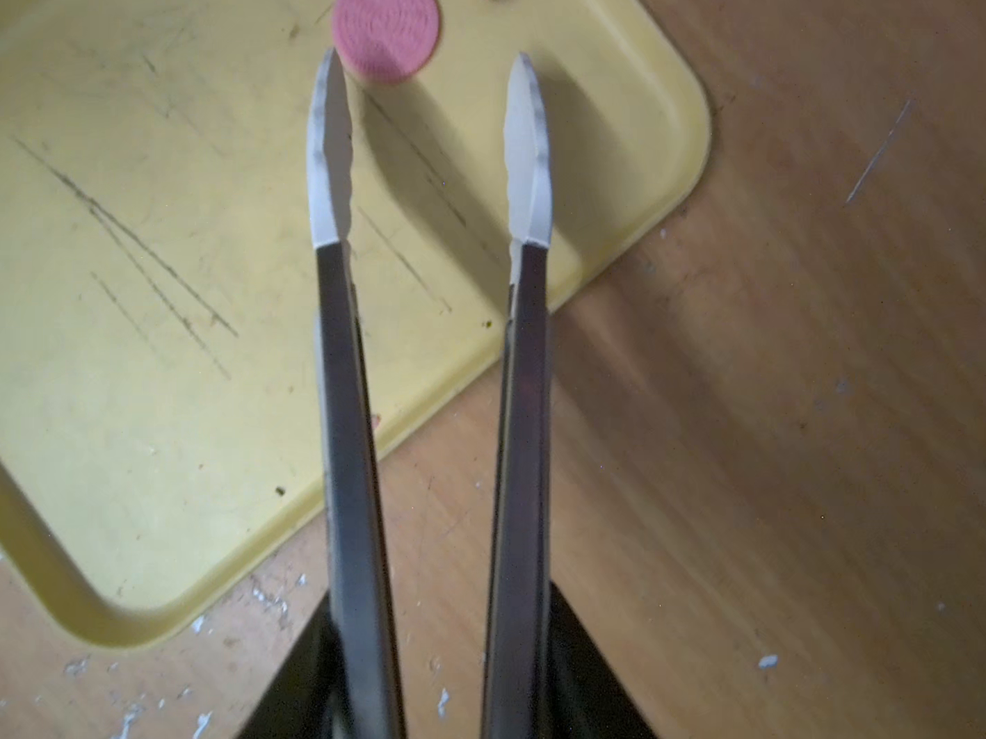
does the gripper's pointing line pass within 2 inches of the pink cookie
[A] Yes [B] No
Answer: B
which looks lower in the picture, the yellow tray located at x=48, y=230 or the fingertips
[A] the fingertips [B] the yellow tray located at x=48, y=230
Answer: A
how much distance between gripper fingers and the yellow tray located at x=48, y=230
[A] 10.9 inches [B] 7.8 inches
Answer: B
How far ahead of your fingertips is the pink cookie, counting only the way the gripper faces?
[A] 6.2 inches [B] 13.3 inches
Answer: A
